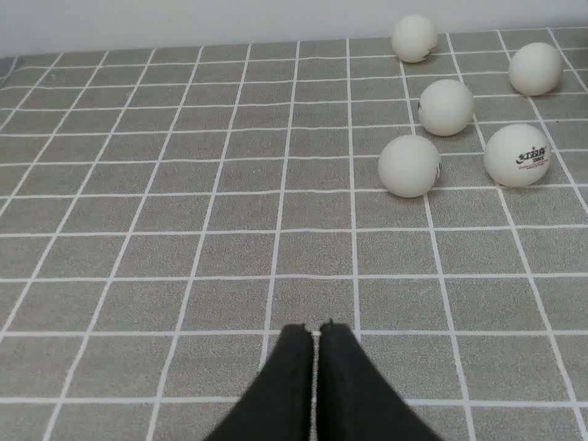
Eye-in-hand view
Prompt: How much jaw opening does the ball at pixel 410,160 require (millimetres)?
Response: Looks like 39 mm.

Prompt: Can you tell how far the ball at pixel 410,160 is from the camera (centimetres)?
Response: 34.9 cm or so.

